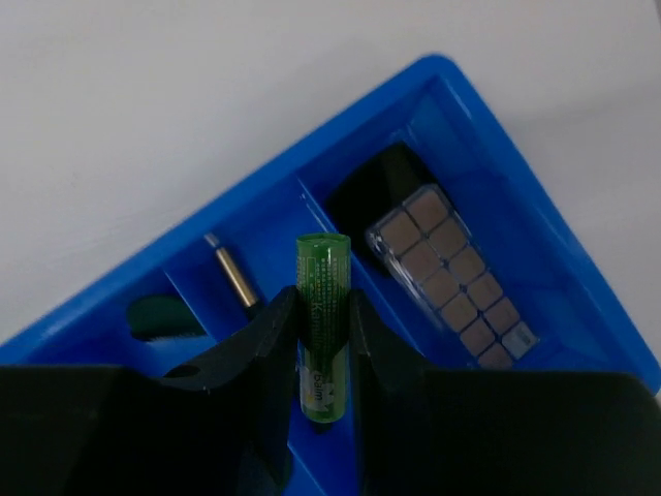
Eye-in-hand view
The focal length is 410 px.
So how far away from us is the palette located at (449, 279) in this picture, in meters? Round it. The distance between the lens and the palette located at (449, 279) is 0.24m.
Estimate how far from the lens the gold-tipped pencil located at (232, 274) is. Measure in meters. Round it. The distance from the camera to the gold-tipped pencil located at (232, 274) comes out to 0.25m.
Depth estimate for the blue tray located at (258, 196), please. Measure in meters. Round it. Seen from the camera, the blue tray located at (258, 196) lies at a depth of 0.19m.
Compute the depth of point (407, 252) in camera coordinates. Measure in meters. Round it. From the look of it, point (407, 252) is 0.24m from the camera.
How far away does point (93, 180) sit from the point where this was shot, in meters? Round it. The estimated depth of point (93, 180) from the camera is 0.26m.
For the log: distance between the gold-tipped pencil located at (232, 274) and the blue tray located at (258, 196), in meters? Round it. From the gold-tipped pencil located at (232, 274) to the blue tray located at (258, 196) it is 0.08m.
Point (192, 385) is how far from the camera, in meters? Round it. The distance between the lens and point (192, 385) is 0.06m.
